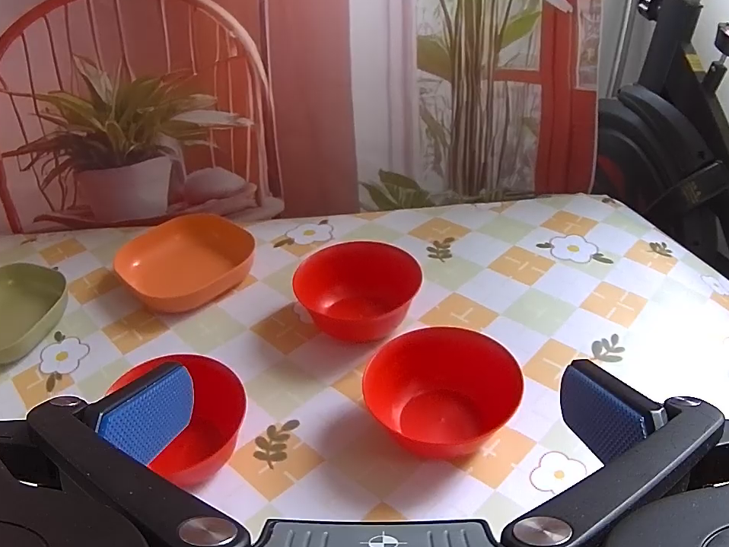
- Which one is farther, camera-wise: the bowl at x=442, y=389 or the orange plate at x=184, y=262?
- The orange plate.
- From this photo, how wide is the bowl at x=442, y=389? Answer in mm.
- 110 millimeters.
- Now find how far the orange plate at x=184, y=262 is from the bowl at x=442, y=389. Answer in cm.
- 34.3 centimeters.
